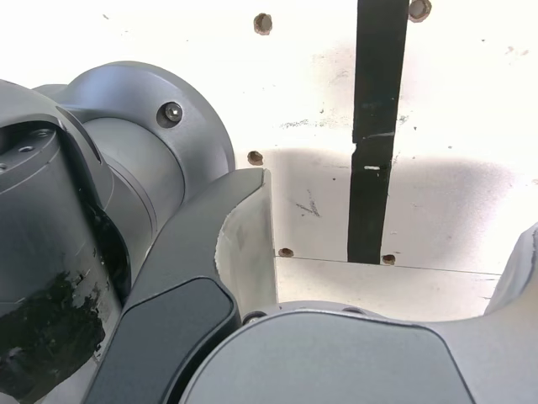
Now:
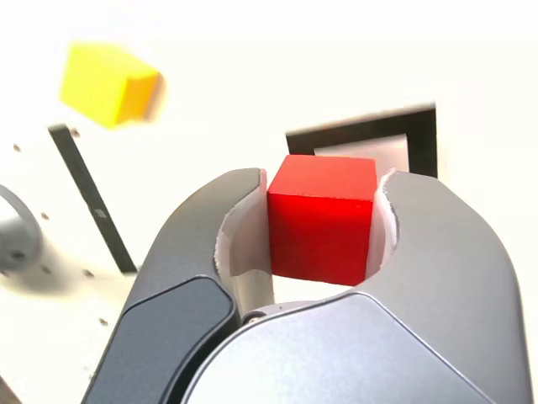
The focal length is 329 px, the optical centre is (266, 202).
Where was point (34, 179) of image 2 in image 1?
[270, 90]
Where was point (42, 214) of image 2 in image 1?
[252, 152]
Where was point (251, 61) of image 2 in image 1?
out of view
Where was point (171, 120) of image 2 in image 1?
out of view
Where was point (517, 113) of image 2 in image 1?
out of view
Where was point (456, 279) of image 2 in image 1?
out of view
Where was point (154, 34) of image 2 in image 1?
out of view
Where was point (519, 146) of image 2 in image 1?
out of view
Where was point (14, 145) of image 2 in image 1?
[261, 15]
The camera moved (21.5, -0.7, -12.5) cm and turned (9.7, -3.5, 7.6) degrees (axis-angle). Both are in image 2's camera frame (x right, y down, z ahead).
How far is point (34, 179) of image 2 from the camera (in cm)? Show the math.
In image 1: (270, 90)
Lens distortion: small
Without the rotation = (270, 90) rotated by (-9.7, 3.5, -7.6) degrees = (279, 148)
Parallax in x = 279 − 34 = 245 px
Pixels from centre = 279 − 266 = 13 px
Depth = (focal length × move right − pixels from centre × move ahead) ÷ parallax = (329 × 21.5 − 13 × (-12.5)) ÷ 245 = (7073.5 − (-162.5)) ÷ 245 = 7236 ÷ 245 = 29.5 cm
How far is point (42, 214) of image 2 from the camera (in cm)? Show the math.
In image 1: (252, 152)
Lens distortion: small
Without the rotation = (252, 152) rotated by (-9.7, 3.5, -7.6) degrees = (269, 209)
Parallax in x = 269 − 42 = 227 px
Pixels from centre = 269 − 266 = 3 px
Depth = (focal length × move right − pixels from centre × move ahead) ÷ parallax = (329 × 21.5 − 3 × (-12.5)) ÷ 227 = (7073.5 − (-37.5)) ÷ 227 = 7111 ÷ 227 = 31.3 cm
